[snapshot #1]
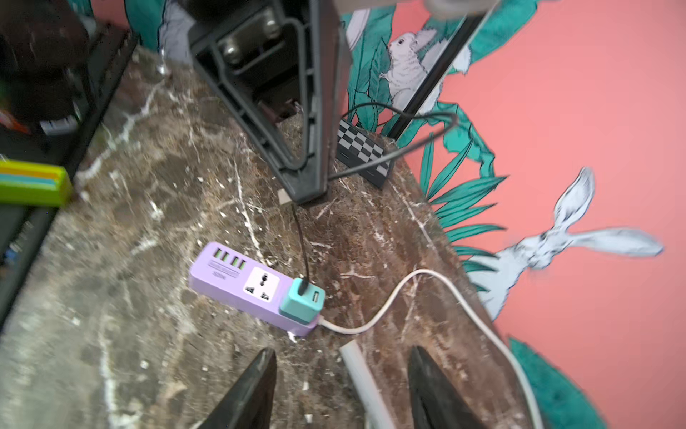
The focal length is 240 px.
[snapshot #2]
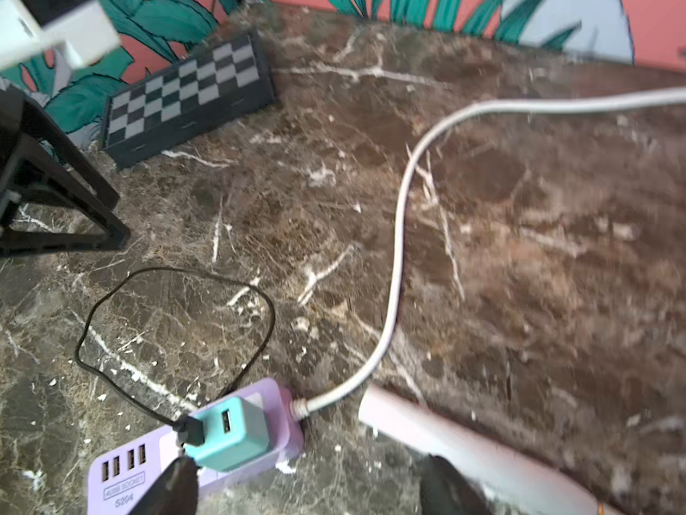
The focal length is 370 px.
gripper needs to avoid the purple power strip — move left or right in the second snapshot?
right

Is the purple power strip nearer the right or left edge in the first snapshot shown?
left

